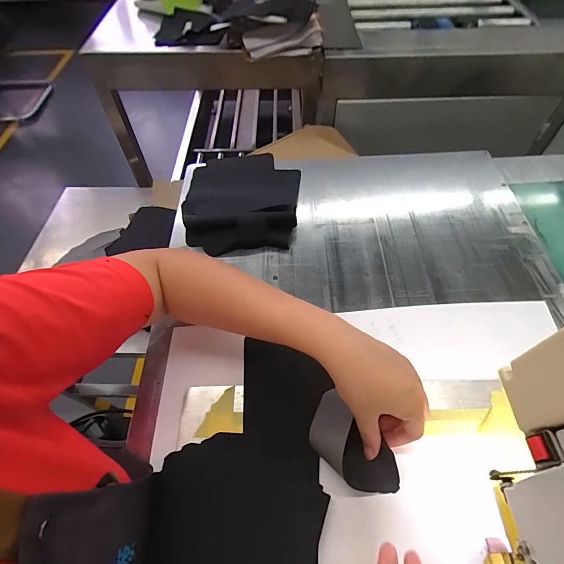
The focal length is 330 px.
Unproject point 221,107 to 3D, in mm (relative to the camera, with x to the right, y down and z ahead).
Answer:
(-296, -851, 1633)

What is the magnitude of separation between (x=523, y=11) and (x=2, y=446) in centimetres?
139.8

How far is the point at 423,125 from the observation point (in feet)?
2.92

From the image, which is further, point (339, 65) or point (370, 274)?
point (339, 65)

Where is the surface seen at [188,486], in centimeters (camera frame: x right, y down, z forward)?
(-8.7, 19.1, 31.2)

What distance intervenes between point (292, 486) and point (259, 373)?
0.11 meters

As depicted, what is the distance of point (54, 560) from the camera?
202mm

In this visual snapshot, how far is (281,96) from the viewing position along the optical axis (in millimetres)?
1754

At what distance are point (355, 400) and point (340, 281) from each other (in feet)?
0.58

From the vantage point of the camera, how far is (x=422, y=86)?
2.678 feet

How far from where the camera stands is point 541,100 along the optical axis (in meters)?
0.82

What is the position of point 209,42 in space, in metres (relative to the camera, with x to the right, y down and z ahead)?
(-0.174, -0.573, 0.802)

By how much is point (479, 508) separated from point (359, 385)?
0.520 feet

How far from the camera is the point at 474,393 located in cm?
34.9

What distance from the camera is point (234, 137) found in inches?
67.59

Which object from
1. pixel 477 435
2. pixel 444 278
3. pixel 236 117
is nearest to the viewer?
pixel 477 435

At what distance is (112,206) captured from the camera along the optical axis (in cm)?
98.6

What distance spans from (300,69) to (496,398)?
0.79 meters

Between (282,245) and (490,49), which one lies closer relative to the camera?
(282,245)

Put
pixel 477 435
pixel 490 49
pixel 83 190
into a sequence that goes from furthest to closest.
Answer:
1. pixel 83 190
2. pixel 490 49
3. pixel 477 435

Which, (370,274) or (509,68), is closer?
(370,274)

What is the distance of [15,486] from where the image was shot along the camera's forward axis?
0.20 metres

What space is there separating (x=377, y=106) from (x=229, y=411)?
2.655 ft
